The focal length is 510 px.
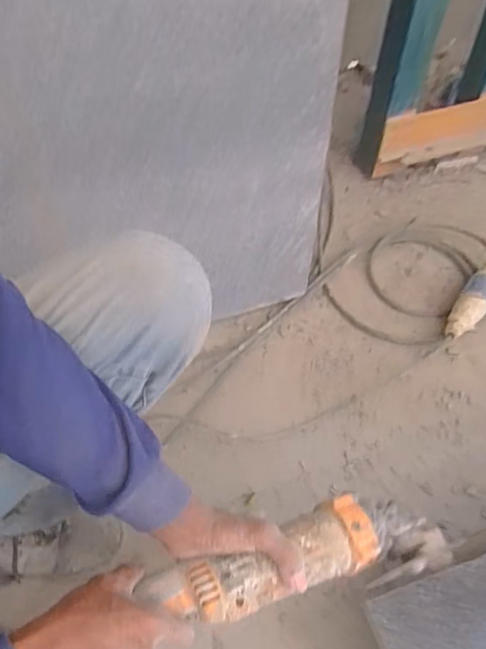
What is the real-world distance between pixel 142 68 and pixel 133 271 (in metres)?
0.332

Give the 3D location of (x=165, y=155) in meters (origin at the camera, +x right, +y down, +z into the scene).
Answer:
(-0.103, -0.181, 0.706)

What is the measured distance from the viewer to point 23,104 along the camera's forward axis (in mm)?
615

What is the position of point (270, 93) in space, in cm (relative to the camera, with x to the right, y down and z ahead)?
(2.2, -24.4, 72.5)

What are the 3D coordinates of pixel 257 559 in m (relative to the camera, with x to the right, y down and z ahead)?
(0.012, 0.209, 0.413)

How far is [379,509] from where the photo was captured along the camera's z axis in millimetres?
472

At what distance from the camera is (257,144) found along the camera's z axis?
29.48 inches

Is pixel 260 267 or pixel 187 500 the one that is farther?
pixel 260 267

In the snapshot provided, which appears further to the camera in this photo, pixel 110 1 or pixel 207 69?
pixel 207 69

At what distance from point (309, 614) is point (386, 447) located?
28.6cm

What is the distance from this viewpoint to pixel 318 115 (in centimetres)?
77.0

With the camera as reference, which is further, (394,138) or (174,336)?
(394,138)

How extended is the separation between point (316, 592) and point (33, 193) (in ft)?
2.010

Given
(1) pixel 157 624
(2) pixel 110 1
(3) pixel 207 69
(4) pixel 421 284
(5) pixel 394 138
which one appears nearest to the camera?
(1) pixel 157 624

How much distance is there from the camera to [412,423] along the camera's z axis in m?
0.817

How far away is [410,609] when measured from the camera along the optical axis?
0.490 metres

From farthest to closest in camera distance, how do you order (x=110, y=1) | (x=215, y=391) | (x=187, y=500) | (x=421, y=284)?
(x=421, y=284) → (x=215, y=391) → (x=110, y=1) → (x=187, y=500)

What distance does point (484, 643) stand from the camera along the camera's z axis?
1.568 ft

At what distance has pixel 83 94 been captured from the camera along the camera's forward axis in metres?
0.633

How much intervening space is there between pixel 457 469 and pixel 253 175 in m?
0.508

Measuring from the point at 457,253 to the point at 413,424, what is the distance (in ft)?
1.194

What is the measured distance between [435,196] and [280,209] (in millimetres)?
476

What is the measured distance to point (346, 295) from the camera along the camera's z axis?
961 millimetres
